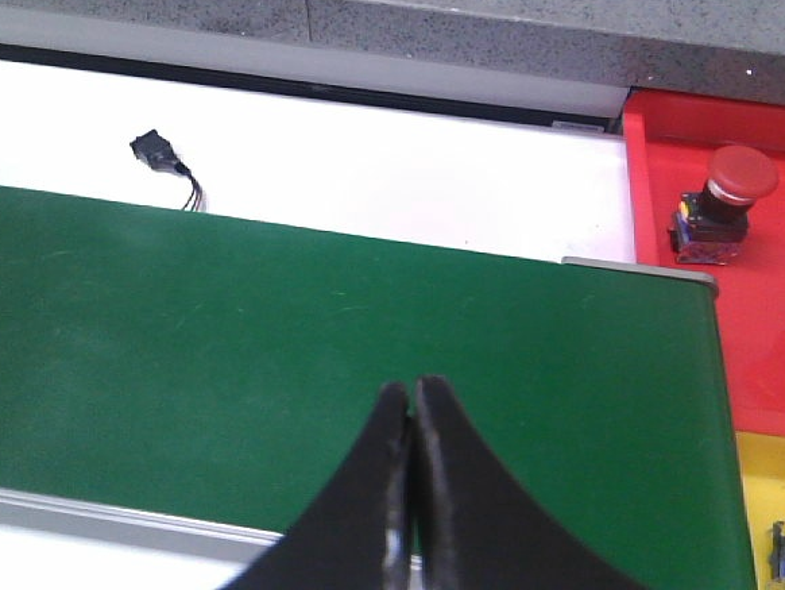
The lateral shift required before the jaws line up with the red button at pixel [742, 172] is 18.0 centimeters to the right.
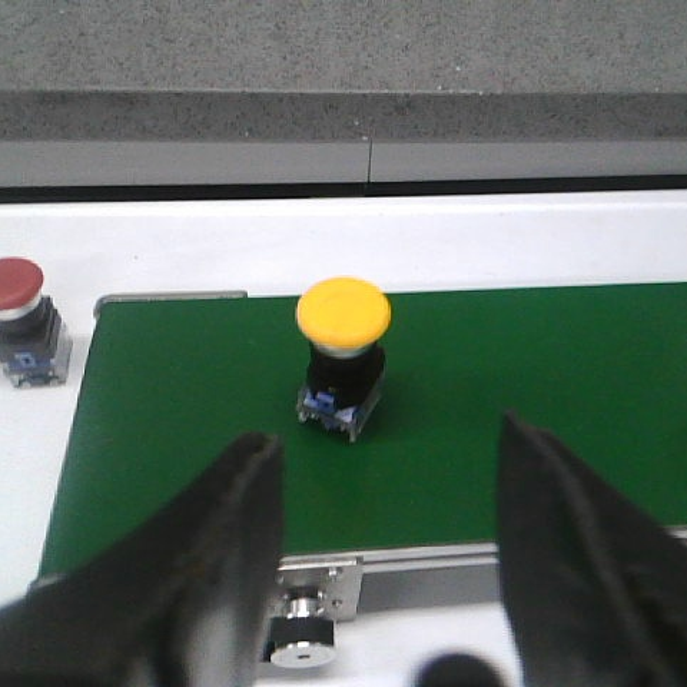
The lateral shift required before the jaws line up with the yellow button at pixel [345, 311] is 1.5 centimeters to the left.
